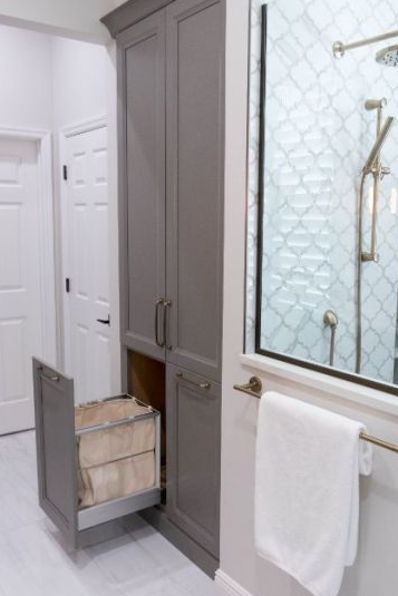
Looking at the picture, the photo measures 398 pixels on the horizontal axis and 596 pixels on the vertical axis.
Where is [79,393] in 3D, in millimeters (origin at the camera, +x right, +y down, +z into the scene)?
(-790, 634, 3659)

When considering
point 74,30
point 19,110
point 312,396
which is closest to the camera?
point 312,396

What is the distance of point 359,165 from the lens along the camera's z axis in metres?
2.26

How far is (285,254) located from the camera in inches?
79.7

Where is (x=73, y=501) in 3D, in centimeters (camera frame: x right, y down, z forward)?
(-51, 83, 226)

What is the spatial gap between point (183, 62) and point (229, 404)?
133cm

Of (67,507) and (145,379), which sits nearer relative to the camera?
(67,507)

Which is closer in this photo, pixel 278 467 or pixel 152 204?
pixel 278 467

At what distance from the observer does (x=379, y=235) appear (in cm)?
230

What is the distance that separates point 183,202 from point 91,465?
3.87ft

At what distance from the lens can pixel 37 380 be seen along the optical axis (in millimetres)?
2527

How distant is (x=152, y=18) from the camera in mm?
2299

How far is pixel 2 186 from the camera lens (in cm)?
356

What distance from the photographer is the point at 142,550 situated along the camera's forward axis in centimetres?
249

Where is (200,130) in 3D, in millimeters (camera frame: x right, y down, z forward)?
(4, -636, 2084)

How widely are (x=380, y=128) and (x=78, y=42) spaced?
1.99m

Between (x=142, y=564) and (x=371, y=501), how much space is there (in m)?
1.29

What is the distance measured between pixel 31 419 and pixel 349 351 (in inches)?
97.5

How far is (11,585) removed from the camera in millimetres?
2251

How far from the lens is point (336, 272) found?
7.32 ft

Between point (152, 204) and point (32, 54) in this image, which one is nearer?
point (152, 204)

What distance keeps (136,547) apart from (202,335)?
42.5 inches

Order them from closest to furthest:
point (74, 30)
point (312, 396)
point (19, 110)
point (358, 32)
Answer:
1. point (312, 396)
2. point (358, 32)
3. point (74, 30)
4. point (19, 110)
